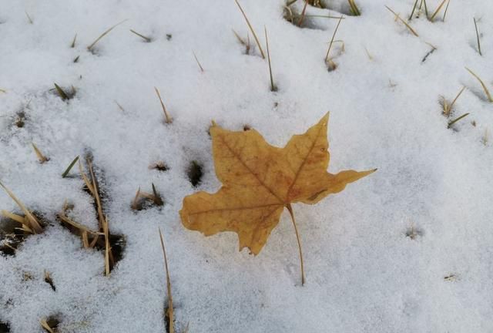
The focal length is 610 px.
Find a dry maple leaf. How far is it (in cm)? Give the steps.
Position in the image: (263, 183)
Endpoints: (182, 219), (375, 169)
Size in the image = √((375 − 182)² + (219 − 169)²) = 199 px
Physical size ≈ 10.0 cm
Distance = focal length × physical size ÷ size in the image = 610 × 10.0 ÷ 199 = 30.7 cm
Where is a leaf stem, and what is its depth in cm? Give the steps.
Position in the image: (299, 242)
Endpoints: (290, 203), (304, 283)
Size in the image = √((304 − 290)² + (283 − 203)²) = 81 px
Physical size ≈ 4.1 cm
Distance = focal length × physical size ÷ size in the image = 610 × 4.1 ÷ 81 = 30.9 cm
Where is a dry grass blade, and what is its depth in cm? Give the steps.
Position in the image: (96, 194)
Endpoints: (88, 159), (102, 227)
Size in the image = √((102 − 88)² + (227 − 159)²) = 69 px
Physical size ≈ 3.7 cm
Distance = focal length × physical size ÷ size in the image = 610 × 3.7 ÷ 69 = 32.7 cm
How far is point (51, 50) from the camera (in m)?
0.387
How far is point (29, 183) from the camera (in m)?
0.335
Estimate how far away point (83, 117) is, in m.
0.359
